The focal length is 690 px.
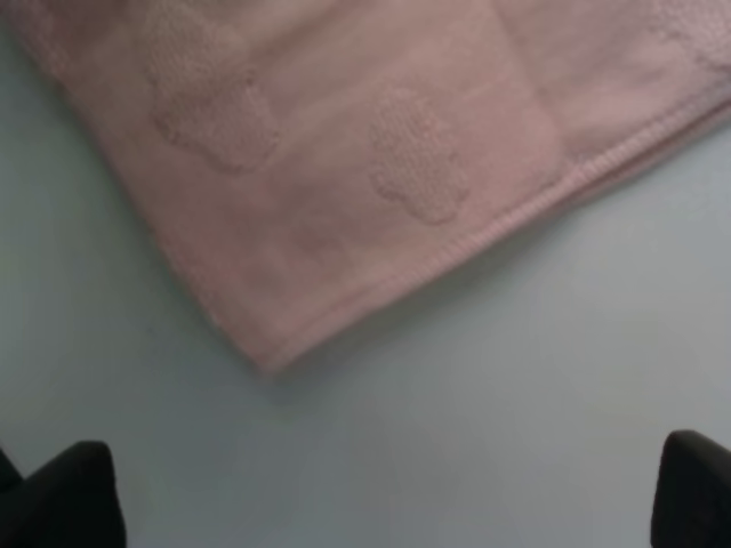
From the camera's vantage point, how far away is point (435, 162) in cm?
20.9

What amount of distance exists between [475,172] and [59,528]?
151mm

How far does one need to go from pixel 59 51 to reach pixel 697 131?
0.600ft

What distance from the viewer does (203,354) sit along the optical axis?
23.4 cm

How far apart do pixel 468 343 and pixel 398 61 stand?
0.296ft

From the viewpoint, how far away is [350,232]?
0.218 meters

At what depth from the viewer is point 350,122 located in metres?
0.208

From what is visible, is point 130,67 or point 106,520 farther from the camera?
point 130,67

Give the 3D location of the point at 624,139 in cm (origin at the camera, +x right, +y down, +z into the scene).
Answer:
(7.3, -3.9, 20.2)

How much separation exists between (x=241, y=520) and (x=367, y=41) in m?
0.170

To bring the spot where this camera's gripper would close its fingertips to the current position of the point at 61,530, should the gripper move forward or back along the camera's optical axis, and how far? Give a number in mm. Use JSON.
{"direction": "back", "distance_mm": 24}

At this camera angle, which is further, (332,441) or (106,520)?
(332,441)

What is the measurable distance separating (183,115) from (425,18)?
0.076 metres

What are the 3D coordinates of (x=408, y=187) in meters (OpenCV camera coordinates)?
(0.012, -0.027, 0.212)

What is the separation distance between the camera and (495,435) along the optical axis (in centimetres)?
23.5

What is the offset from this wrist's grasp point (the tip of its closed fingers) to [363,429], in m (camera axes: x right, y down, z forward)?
(-0.004, 0.022, 0.116)

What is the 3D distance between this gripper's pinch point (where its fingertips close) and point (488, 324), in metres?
0.110

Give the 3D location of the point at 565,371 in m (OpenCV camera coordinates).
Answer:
(0.064, 0.031, 0.227)

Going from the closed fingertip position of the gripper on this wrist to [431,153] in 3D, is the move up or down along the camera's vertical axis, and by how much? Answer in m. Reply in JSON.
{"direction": "up", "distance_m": 0.067}

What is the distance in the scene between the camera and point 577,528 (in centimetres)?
24.3

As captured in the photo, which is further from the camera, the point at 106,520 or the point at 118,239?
the point at 118,239

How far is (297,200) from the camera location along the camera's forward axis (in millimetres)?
215

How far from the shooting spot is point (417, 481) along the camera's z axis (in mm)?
241

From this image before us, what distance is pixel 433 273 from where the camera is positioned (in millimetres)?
220

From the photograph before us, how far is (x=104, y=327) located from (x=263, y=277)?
6.0 cm
